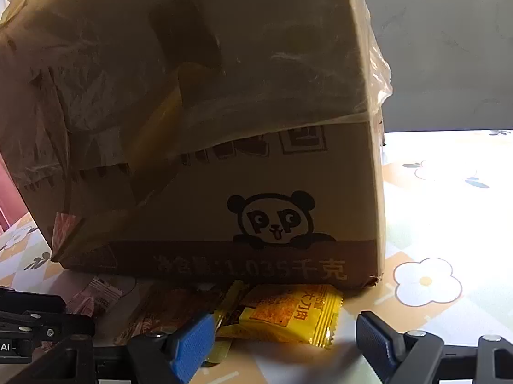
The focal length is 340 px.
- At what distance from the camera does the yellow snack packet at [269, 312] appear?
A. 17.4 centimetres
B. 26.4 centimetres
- A
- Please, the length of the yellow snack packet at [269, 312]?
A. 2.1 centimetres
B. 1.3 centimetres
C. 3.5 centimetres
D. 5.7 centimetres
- D
